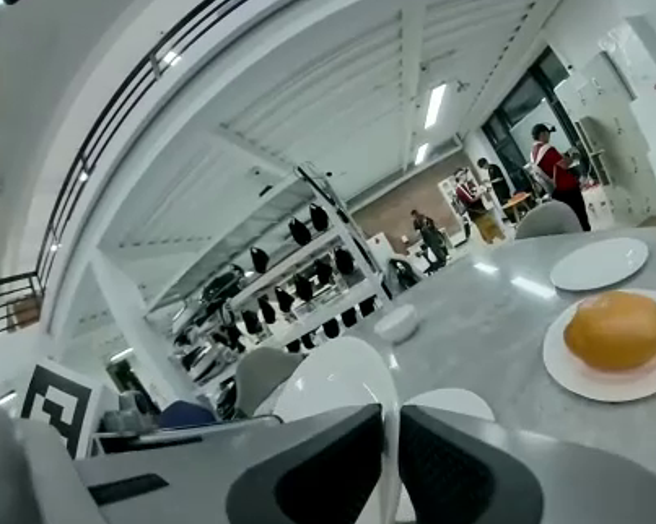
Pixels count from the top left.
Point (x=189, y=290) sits 2.44 m from the camera.
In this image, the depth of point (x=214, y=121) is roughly 1.75 m.
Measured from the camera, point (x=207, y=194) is 3.08 m away.
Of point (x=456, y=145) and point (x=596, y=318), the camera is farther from point (x=456, y=145).
